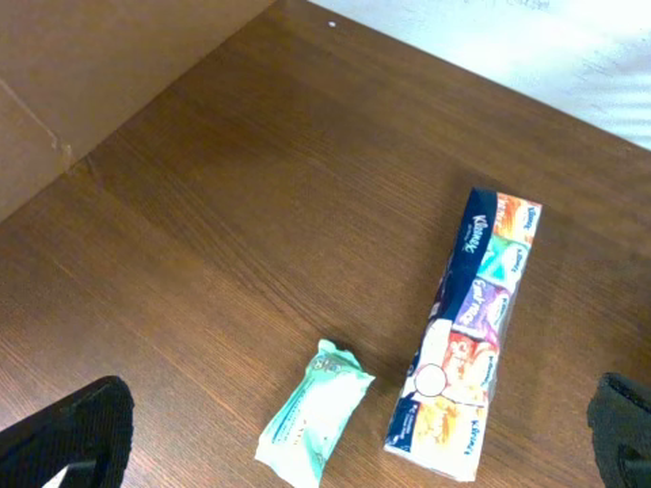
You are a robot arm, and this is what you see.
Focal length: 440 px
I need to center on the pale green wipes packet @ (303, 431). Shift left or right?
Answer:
left
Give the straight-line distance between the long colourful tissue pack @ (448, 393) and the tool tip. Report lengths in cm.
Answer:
28.4
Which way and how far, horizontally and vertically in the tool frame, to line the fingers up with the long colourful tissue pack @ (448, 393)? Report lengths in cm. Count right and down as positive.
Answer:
[5.7, 19.5]
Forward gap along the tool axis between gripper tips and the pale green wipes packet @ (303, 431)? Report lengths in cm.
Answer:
19.4
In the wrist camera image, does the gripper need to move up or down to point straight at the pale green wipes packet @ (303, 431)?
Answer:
down
